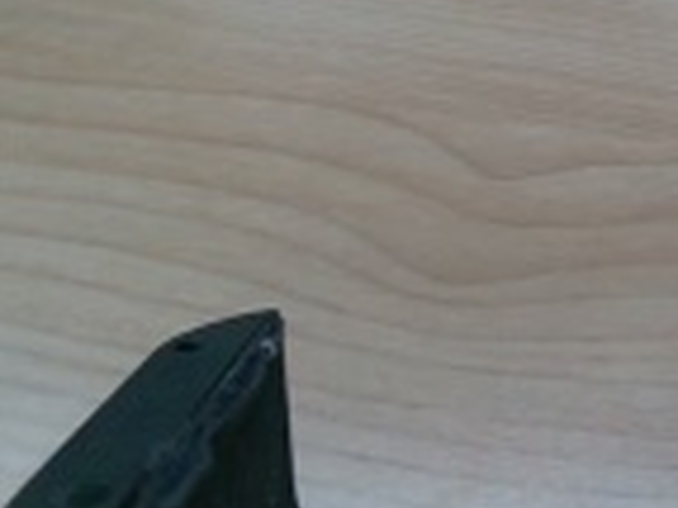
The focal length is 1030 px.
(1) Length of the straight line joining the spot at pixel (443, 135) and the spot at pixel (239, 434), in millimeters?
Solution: 122 mm
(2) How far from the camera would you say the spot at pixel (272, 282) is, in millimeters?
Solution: 184 mm
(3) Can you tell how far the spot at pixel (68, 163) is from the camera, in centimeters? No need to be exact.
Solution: 21 cm
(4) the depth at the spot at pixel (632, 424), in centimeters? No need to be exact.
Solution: 15 cm
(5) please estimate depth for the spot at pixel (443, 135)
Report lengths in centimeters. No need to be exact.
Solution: 20 cm
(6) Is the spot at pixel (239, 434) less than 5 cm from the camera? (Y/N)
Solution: N
